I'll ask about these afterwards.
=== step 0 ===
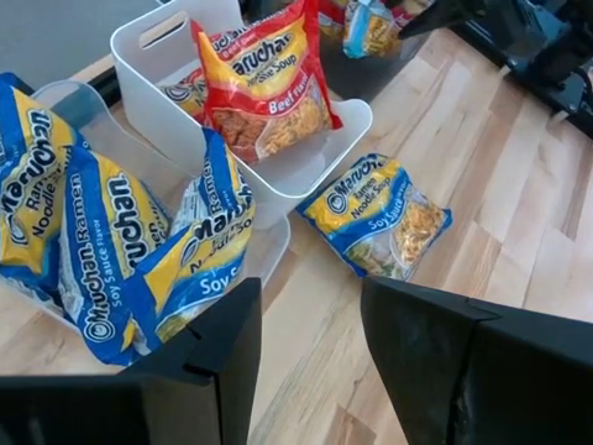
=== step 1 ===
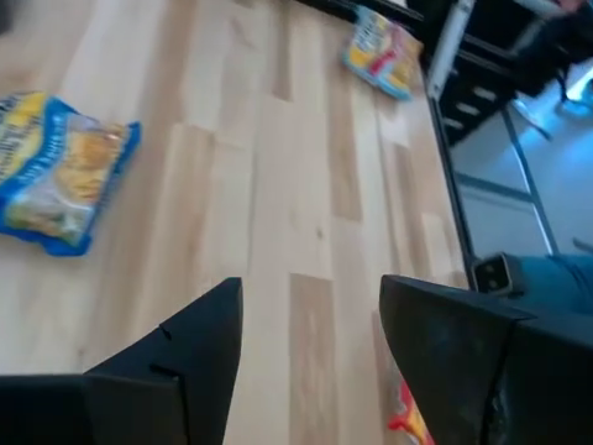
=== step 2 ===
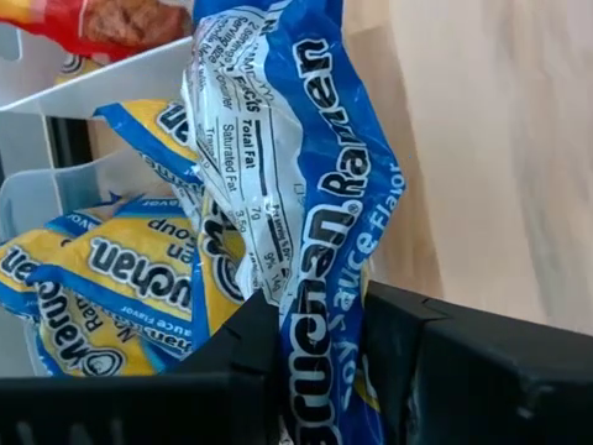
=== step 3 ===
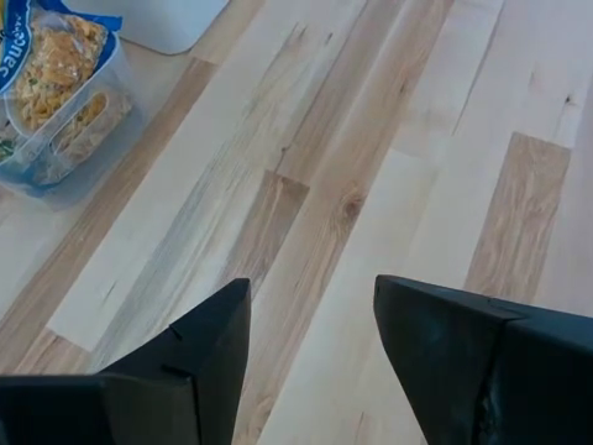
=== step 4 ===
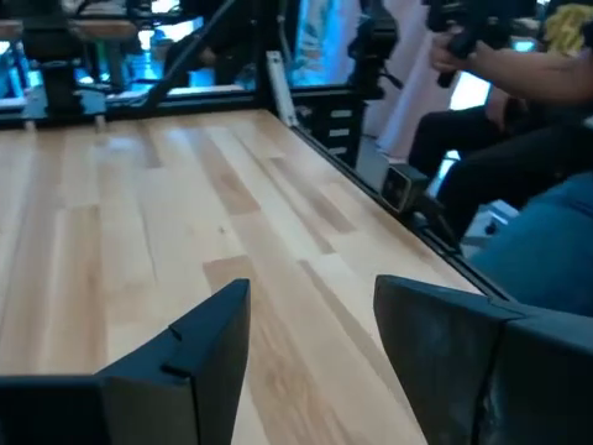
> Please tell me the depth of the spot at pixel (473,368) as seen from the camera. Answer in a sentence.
The spot at pixel (473,368) lies at roughly 6.2 cm from the camera.
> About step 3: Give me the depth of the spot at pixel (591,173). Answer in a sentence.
The camera sees the spot at pixel (591,173) at a depth of 32.4 cm.
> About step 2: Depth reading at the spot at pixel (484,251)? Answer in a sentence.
The depth at the spot at pixel (484,251) is 21.2 cm.
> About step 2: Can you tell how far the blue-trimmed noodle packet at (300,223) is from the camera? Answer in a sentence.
The blue-trimmed noodle packet at (300,223) is at a depth of 8.2 cm.
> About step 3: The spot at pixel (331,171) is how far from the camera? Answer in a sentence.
Along the camera's viewing axis, the spot at pixel (331,171) is 32.6 cm out.
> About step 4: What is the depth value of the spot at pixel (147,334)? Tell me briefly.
The depth of the spot at pixel (147,334) is 29.8 cm.
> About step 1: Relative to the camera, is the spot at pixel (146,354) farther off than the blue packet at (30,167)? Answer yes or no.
No.
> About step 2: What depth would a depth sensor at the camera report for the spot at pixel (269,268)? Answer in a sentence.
The spot at pixel (269,268) has a depth from the camera of 8.4 cm.
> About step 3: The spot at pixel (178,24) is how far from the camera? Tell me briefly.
The depth of the spot at pixel (178,24) is 35.2 cm.
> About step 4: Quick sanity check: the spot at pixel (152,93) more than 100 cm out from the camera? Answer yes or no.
No.
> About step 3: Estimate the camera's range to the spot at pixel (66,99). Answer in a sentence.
From where the picture was taken, the spot at pixel (66,99) is about 25.9 cm away.
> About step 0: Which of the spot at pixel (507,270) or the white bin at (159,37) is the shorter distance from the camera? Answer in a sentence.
Out of the spot at pixel (507,270) and the white bin at (159,37), closest to the camera is the white bin at (159,37).
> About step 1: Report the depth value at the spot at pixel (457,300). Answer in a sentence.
The range from the camera to the spot at pixel (457,300) is 7.6 cm.
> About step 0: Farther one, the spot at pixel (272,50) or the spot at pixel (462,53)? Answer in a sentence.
As for the spot at pixel (272,50) and the spot at pixel (462,53), the farther away is the spot at pixel (462,53).
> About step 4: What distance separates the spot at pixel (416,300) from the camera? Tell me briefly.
The spot at pixel (416,300) sits 8.4 cm from the camera.
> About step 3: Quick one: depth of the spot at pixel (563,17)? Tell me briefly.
The depth of the spot at pixel (563,17) is 38.8 cm.
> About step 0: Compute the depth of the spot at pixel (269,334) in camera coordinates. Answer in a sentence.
Along the camera's viewing axis, the spot at pixel (269,334) is 32.6 cm out.
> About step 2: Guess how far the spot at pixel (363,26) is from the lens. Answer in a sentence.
The spot at pixel (363,26) appears at a camera distance of 22.8 cm.
